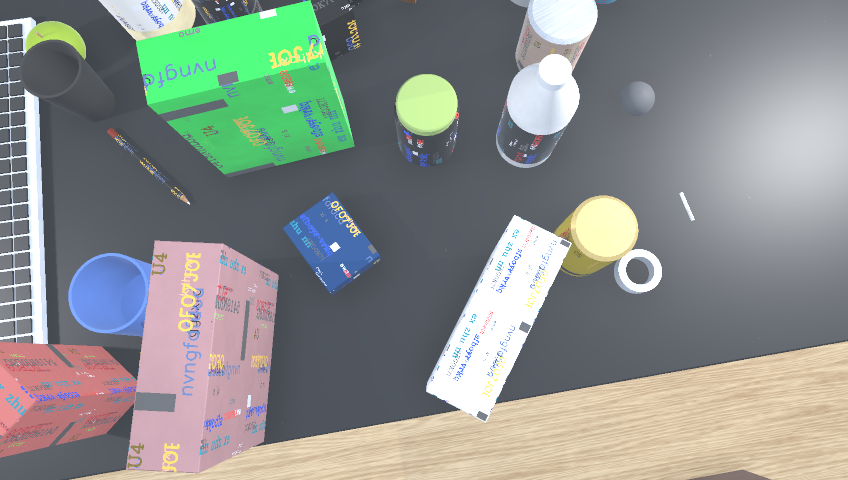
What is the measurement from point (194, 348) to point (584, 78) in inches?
21.38

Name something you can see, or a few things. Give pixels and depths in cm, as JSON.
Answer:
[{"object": "can", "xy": [555, 30], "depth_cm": 68.2}, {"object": "cup", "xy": [58, 72], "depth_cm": 74.3}]

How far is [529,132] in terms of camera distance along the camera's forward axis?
0.657 metres

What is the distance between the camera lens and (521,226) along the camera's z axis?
1.807ft

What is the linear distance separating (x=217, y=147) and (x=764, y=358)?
1.253 m

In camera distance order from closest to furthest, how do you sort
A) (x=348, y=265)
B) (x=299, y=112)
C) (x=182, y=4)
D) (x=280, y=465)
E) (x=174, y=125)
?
1. (x=174, y=125)
2. (x=299, y=112)
3. (x=348, y=265)
4. (x=182, y=4)
5. (x=280, y=465)

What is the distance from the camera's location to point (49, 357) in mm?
608

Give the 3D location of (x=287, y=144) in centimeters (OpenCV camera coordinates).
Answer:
(-15.0, -10.5, 71.5)

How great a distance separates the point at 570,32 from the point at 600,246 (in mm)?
231

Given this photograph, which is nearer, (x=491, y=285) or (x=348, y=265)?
(x=491, y=285)

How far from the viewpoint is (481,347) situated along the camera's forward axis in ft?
1.747

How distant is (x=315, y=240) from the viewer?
72.5 cm

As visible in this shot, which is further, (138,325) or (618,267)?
(618,267)

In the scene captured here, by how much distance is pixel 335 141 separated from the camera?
2.437 feet

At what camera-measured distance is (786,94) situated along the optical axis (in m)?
0.783

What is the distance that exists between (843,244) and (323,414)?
626 millimetres

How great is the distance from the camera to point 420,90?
0.662 meters

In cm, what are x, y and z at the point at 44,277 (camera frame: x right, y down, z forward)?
(-43.6, 4.3, 74.6)
